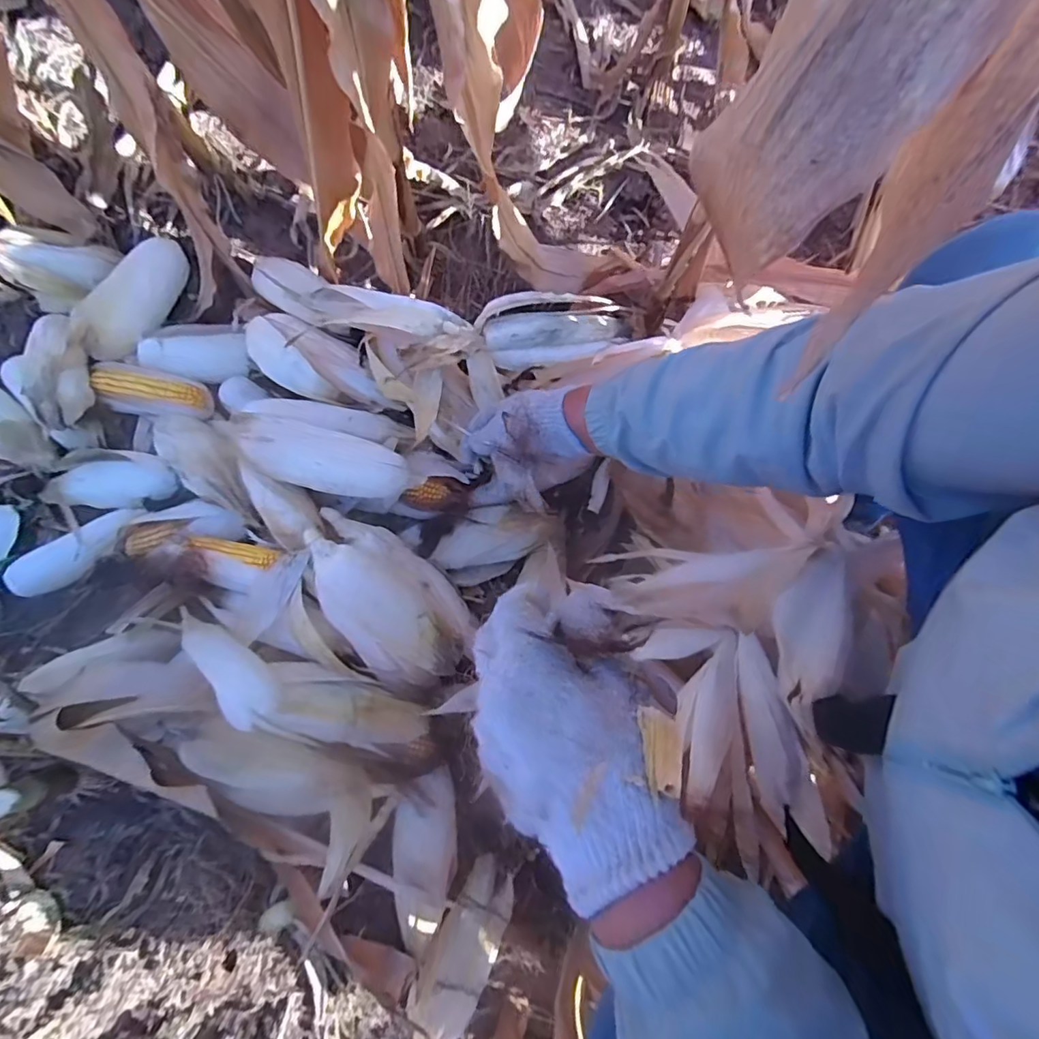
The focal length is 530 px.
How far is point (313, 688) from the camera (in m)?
0.536
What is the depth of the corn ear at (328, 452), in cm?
62.1
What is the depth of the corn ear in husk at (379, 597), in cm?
62.7
